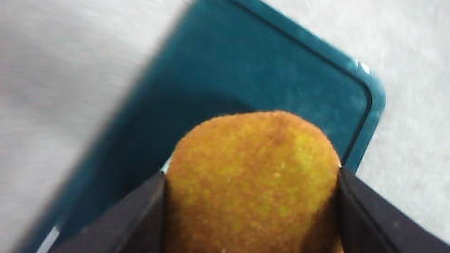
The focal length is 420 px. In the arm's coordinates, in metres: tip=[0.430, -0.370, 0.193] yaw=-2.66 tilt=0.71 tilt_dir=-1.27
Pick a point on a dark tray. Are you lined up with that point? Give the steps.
Dark tray: pixel (255, 63)
Spot straight below the gripper: (256, 182)
Gap right in the image: about 0.025 m
Gap up in the image: about 0.104 m
Image right, in the arm's axes = (cos(yaw), sin(yaw)) = (cos(-2.66), sin(-2.66)) = (-0.886, -0.463)
Image up, in the arm's axes = (-sin(yaw), cos(yaw)) = (0.463, -0.886)
Move = gap right * image right + gap up * image up = 0.025 * (-0.886, -0.463) + 0.104 * (0.463, -0.886) = (0.026, -0.104) m
New position = tip + move = (0.430, -0.370) + (0.026, -0.104) = (0.456, -0.474) m
Length of the move = sqrt(0.026^2 + (-0.104)^2) = 0.107 m
Lined up (within 0.02 m)? 0.107 >= 0.02, so no
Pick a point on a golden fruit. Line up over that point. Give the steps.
Golden fruit: pixel (252, 202)
Spot straight below the gripper: (256, 182)
Gap right in the image: about -0.004 m
Gap up in the image: about -0.006 m
Image right, in the arm's axes = (cos(yaw), sin(yaw)) = (cos(-2.66), sin(-2.66)) = (-0.886, -0.463)
Image up, in the arm's axes = (-sin(yaw), cos(yaw)) = (0.463, -0.886)
Move = gap right * image right + gap up * image up = -0.004 * (-0.886, -0.463) + (-0.006) * (0.463, -0.886) = (0.001, 0.007) m
New position = tip + move = (0.430, -0.370) + (0.001, 0.007) = (0.431, -0.363) m
Length of the move = sqrt(0.001^2 + 0.007^2) = 0.007 m
Lined up already (within 0.02 m)? 0.007 < 0.02, so yes
